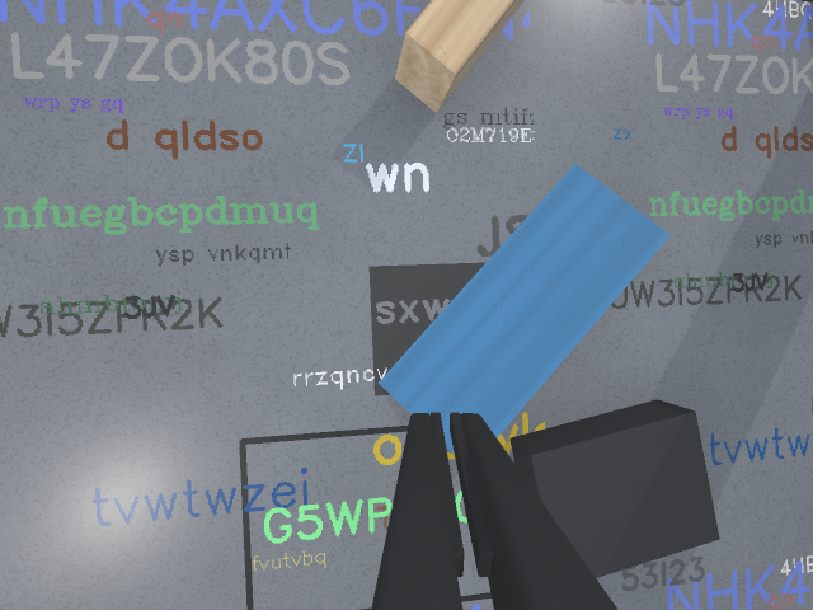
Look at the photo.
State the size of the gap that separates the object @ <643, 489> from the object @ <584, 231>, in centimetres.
1 cm
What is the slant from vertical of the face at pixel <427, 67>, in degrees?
0°
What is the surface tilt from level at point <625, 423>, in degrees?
89°
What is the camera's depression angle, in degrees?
82°
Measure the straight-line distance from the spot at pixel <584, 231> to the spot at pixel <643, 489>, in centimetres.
11 cm
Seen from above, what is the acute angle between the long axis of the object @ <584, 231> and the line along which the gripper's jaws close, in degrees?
48°
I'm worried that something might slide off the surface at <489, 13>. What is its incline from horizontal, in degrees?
1°
